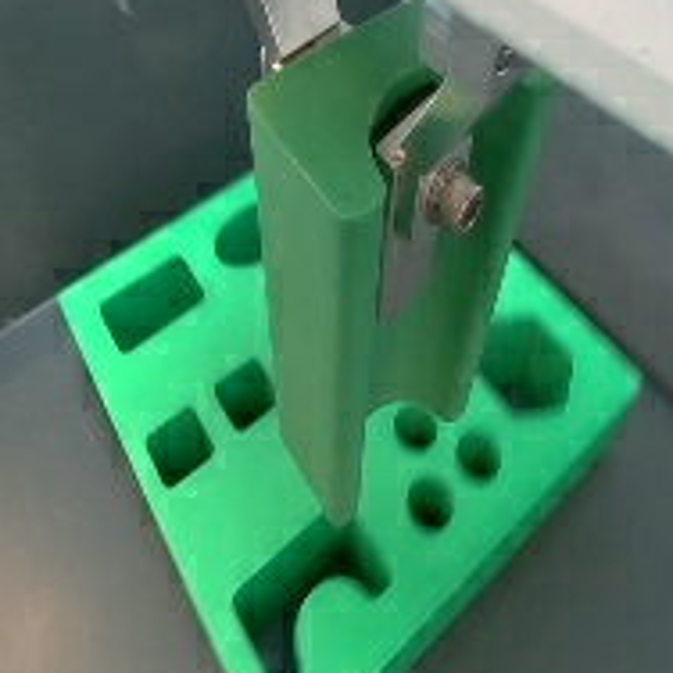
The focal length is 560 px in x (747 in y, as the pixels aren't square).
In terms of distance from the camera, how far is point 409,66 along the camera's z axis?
0.119m

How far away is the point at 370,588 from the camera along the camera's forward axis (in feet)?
0.874

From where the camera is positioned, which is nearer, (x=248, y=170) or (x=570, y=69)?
(x=570, y=69)

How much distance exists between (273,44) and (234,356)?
0.185 meters

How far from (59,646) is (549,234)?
0.350 m

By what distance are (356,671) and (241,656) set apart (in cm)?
4.6

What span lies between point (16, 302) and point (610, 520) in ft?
1.251

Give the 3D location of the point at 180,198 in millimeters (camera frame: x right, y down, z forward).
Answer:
(-117, -77, 418)

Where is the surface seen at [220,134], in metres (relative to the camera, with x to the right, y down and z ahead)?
(-0.087, -0.113, 0.419)

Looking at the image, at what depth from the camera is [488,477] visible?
28.2 centimetres

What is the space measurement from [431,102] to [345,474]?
3.29 inches

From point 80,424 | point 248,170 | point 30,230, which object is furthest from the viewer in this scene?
point 248,170

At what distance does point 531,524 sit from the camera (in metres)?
0.280

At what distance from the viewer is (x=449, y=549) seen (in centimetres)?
24.6

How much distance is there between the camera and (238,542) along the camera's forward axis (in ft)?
0.808

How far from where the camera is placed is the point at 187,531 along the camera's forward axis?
0.248 meters

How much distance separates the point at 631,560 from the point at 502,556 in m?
0.080

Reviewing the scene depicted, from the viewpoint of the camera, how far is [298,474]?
0.263m

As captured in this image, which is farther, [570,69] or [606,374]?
[606,374]

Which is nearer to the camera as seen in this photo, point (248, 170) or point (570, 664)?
point (570, 664)

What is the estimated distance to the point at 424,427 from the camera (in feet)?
0.947

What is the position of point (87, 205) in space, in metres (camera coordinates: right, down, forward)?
(-0.169, -0.066, 0.377)

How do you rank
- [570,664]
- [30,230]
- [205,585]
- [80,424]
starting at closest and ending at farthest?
[205,585]
[570,664]
[80,424]
[30,230]
